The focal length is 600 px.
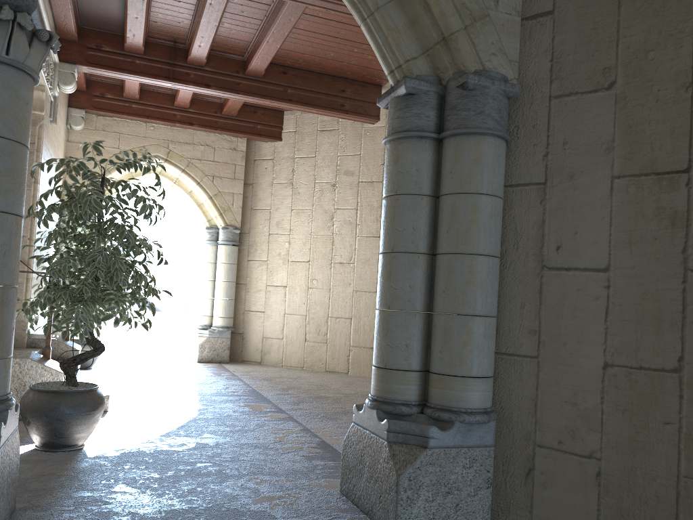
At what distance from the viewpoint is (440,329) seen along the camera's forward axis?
2.31m

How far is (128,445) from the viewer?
10.7ft

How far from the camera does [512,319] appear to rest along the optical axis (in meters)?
2.40

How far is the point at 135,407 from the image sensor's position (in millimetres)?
4361

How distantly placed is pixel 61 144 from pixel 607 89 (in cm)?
604

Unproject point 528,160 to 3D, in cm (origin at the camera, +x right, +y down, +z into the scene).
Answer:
(73, -51, 240)

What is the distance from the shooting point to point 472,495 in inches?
88.9

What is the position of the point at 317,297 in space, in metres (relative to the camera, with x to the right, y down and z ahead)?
(-0.37, 0.12, 7.54)

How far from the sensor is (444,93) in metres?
2.40

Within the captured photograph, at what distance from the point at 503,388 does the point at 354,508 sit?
78cm

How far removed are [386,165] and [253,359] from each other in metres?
5.76

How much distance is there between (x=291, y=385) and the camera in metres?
6.02

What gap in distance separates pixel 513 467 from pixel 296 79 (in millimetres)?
5135

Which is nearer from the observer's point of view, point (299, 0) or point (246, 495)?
point (246, 495)

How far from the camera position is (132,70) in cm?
582

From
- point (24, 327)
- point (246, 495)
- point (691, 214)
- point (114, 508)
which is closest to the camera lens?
point (691, 214)

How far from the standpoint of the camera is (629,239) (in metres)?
2.13

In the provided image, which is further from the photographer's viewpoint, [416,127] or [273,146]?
[273,146]

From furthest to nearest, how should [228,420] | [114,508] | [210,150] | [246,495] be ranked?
[210,150]
[228,420]
[246,495]
[114,508]

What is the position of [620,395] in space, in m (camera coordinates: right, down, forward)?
(0.97, 0.38, 2.11)

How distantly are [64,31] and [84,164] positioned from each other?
324 cm

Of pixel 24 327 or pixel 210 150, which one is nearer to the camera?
pixel 24 327

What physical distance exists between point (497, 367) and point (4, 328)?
1789mm
